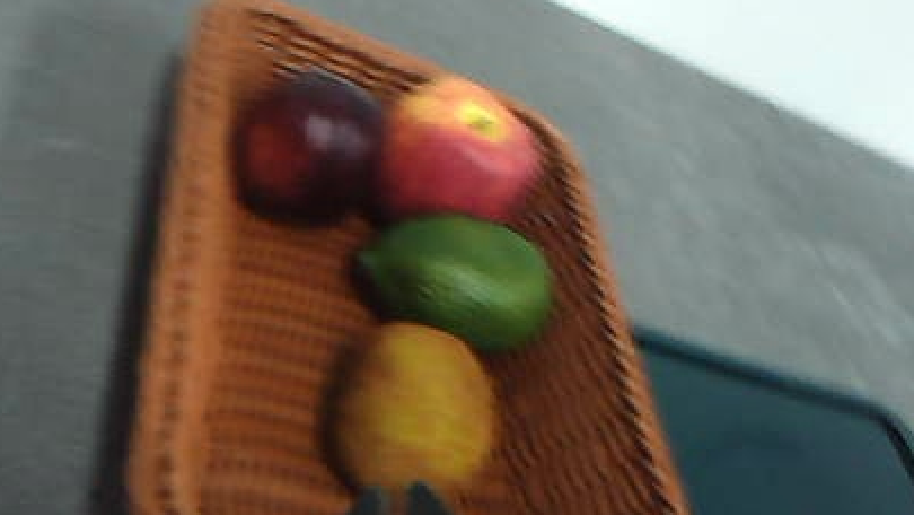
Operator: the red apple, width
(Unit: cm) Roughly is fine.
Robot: 7 centimeters
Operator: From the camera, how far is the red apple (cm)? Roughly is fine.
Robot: 43 centimeters
